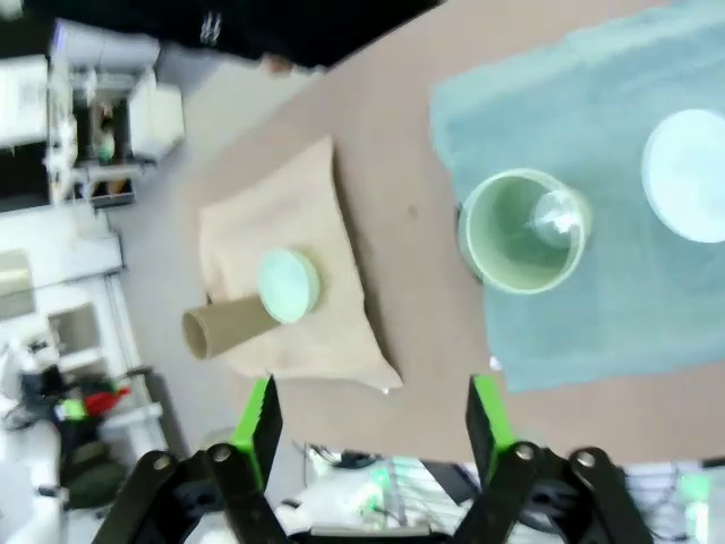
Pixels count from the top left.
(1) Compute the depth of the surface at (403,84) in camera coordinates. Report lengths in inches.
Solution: Roughly 18.8 in from the viewpoint.
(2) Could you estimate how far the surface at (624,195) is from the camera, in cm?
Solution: 34.9 cm, roughly.
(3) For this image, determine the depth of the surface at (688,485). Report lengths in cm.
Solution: Approximately 44.7 cm.
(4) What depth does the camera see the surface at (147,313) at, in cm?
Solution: Its depth is about 330.8 cm.
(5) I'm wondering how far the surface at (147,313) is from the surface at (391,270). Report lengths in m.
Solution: Close to 3.419 m.
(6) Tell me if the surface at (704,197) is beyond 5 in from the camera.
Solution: Yes
